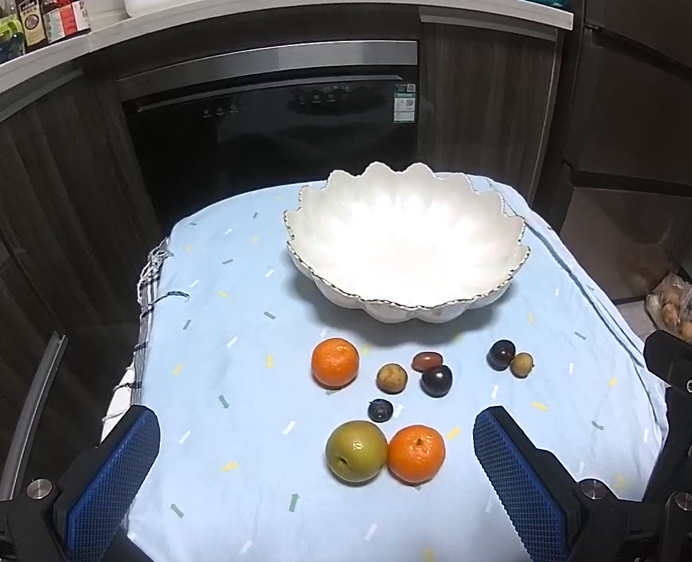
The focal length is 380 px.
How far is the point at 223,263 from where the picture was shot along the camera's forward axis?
0.479 metres

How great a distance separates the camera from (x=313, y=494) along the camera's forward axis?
0.873 ft

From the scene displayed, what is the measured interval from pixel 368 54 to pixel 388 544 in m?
0.735

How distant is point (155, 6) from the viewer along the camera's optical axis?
660 mm

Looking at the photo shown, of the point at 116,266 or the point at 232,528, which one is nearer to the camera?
the point at 232,528

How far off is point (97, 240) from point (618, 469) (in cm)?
83.0

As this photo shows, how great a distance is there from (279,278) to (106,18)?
2.698ft

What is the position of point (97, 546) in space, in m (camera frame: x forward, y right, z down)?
(0.055, -0.053, 0.058)

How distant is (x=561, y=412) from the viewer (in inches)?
12.15

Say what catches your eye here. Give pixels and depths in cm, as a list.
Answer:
- green fruit (355, 451): 25.7 cm
- empty scalloped white bowl (408, 244): 49.4 cm
- blue cloth (228, 499): 25.9 cm
- round tangerine (416, 454): 26.0 cm

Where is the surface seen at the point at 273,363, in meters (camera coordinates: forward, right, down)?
(0.365, -0.071, 0.081)

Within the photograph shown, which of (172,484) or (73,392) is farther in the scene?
(73,392)

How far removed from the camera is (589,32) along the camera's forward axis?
0.534 metres

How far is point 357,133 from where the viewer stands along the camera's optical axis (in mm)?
742

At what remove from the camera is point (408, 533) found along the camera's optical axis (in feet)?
0.786

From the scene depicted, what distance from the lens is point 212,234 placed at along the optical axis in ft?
1.734

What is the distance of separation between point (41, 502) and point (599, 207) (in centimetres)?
101.8

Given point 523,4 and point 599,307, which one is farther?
point 523,4
